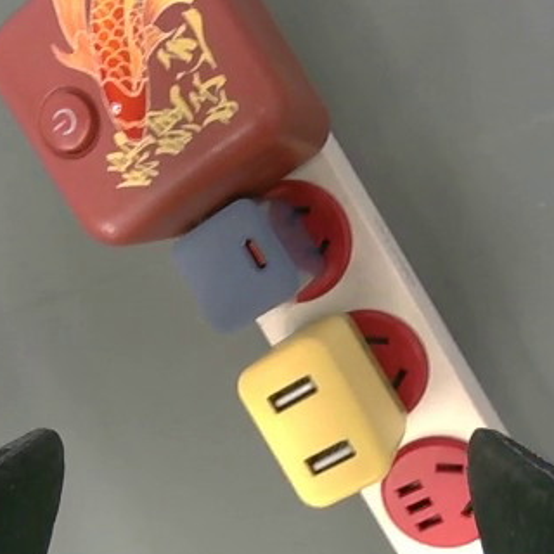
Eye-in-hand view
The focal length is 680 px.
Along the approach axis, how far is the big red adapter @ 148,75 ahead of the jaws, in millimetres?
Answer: 56 mm
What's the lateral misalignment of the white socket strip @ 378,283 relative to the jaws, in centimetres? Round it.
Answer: right: 3 cm
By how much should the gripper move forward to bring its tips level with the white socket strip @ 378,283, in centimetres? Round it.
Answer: 6 cm
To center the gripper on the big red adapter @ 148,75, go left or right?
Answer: left
